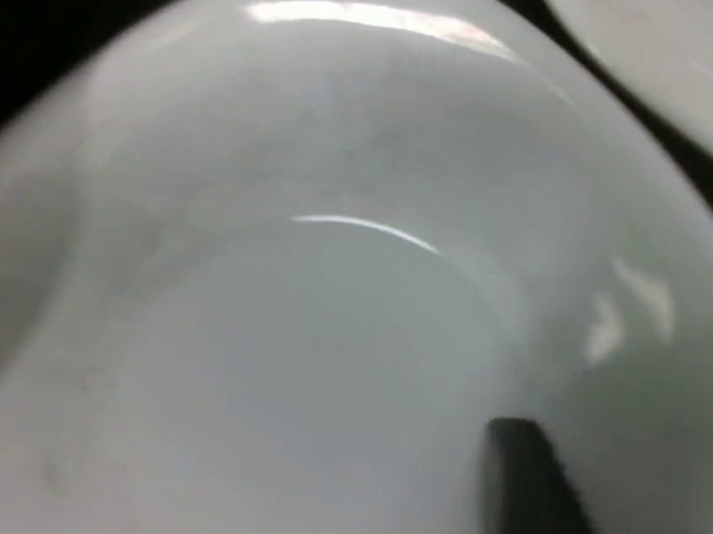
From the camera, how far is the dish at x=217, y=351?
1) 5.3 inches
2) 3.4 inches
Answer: 1
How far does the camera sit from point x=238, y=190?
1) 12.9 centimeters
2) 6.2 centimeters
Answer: 1
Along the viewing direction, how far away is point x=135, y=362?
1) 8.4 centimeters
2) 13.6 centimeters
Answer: 2
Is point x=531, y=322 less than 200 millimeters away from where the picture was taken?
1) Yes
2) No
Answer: 1
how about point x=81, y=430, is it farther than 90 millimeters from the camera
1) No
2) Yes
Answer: 2
